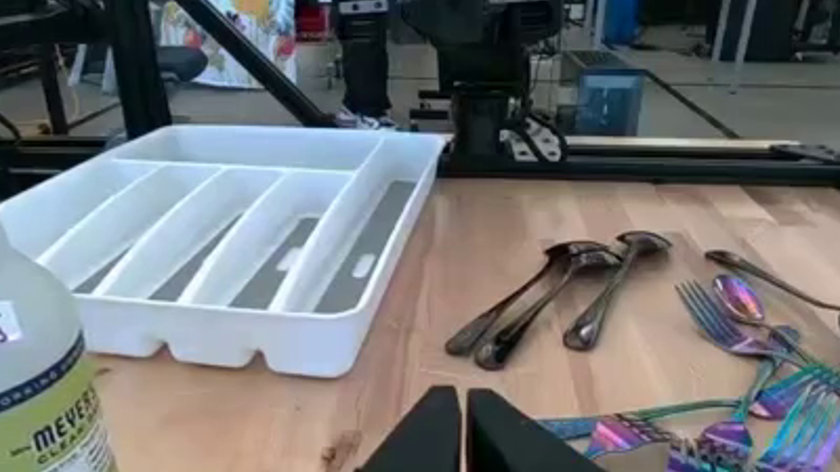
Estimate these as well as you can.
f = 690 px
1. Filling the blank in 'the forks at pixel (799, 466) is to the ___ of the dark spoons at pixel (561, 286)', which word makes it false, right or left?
left
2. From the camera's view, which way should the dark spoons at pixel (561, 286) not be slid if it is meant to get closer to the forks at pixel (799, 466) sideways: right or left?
left
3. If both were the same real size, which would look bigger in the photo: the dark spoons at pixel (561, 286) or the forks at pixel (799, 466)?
the forks
